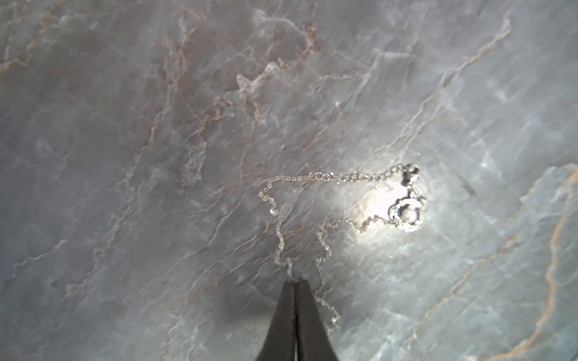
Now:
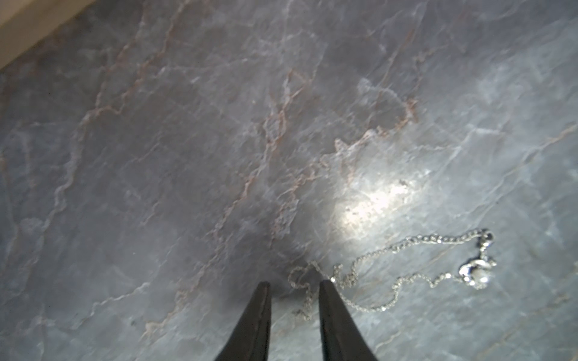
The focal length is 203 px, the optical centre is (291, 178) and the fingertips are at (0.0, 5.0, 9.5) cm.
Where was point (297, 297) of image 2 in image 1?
[217, 250]
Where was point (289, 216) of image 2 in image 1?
[199, 160]
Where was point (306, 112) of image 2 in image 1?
[204, 49]
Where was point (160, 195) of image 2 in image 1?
[70, 145]
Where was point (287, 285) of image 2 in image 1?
[205, 236]
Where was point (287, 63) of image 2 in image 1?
[180, 1]
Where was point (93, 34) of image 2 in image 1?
out of view
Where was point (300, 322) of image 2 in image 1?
[223, 278]
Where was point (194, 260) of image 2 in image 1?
[108, 213]
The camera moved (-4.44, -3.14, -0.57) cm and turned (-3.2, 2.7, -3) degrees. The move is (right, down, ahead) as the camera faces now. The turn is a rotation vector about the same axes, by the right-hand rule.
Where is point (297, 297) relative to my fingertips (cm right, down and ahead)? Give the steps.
Match in image 1: (217, 250)
Lens distortion: small
Corrected for the turn = (217, 250) rotated by (3.2, -2.7, 3) degrees = (204, 235)
Disparity in x = 204 - 297 = -93 px
Pixels from centre = 204 - 291 = -87 px
Depth = (focal length · move right - pixels from centre · move ahead) / disparity = (203 · (-4.44) - (-87) · (-0.57)) / (-93) = (-901.32 - 49.59) / (-93) = -950.91 / (-93) = 10.2 cm
Right of the camera ≈ 0.3 cm
Down from the camera ≈ 5.6 cm
From the fingertips = (right, down, depth) - fingertips = (0.3, 5.6, 10.2) - (0.0, 5.0, 9.5) = (0.3, 0.6, 0.7) cm
Between the fingers? yes
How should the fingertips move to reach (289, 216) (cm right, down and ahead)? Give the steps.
Match in image 1: (199, 160)
Lens distortion: small
Corrected for the turn = (199, 160) rotated by (3.2, -2.7, 3) degrees = (188, 143)
Disparity in x = 188 - 289 = -101 px
Pixels from centre = 188 - 291 = -103 px
Depth = (focal length · move right - pixels from centre · move ahead) / disparity = (203 · (-4.44) - (-103) · (-0.57)) / (-101) = (-901.32 - 58.71) / (-101) = -960.03 / (-101) = 9.5 cm
Right of the camera = (x - centre x) · depth / focal length = (289 - 291) · 9.5 / 203 = -0.1 cm
Down from the camera = (y - centre y) · depth / focal length = (216 - 178) · 9.5 / 203 = 1.8 cm
From the fingertips = (right, down, depth) - fingertips = (-0.1, 1.8, 9.5) - (0.0, 5.0, 9.5) = (-0.1, -3.2, 0.0) cm
Between the fingers? no
